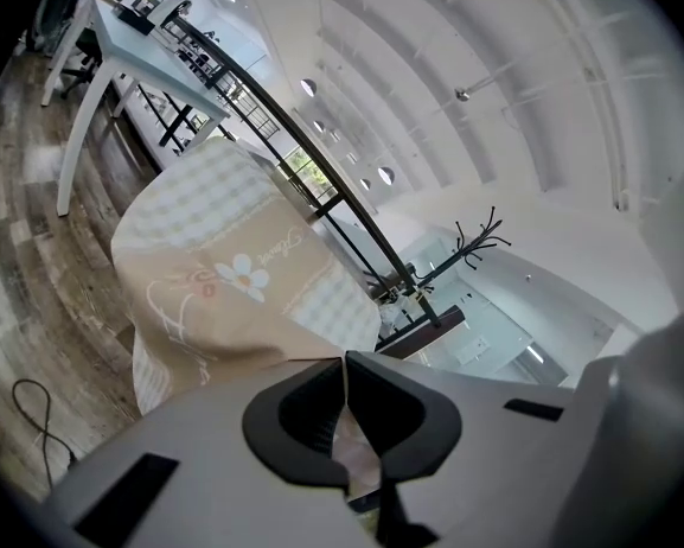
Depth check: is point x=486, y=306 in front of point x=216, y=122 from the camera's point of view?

no

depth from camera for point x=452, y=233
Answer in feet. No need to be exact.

10

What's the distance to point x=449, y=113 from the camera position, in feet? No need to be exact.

8

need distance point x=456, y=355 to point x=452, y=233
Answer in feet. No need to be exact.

8

